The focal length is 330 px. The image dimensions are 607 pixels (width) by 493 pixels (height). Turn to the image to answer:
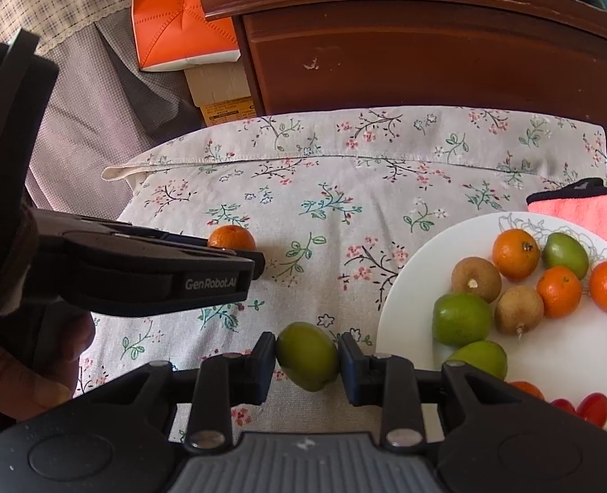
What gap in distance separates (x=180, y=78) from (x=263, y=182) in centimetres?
30.1

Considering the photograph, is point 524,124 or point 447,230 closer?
point 447,230

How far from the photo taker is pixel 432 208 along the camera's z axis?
9.54 inches

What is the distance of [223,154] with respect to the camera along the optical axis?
338 mm

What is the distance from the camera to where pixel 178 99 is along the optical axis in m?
0.474

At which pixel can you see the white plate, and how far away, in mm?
[404, 284], 186 mm

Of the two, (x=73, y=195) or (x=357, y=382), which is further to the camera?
(x=73, y=195)

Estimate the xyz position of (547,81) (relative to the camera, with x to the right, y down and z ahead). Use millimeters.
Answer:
(249, -174, 245)

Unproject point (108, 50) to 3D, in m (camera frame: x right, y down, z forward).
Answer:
(-0.289, -0.296, 0.373)

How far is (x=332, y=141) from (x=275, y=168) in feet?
0.197

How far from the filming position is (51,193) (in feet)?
1.514

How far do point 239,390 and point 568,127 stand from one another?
381mm

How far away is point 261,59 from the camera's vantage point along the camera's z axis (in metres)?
0.306

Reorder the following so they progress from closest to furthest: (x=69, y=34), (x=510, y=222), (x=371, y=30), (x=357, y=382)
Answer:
1. (x=357, y=382)
2. (x=510, y=222)
3. (x=371, y=30)
4. (x=69, y=34)

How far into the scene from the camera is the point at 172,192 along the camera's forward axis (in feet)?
1.040

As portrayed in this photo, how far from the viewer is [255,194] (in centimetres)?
29.2

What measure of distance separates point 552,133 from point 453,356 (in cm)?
27.8

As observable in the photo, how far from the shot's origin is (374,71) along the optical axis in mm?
293
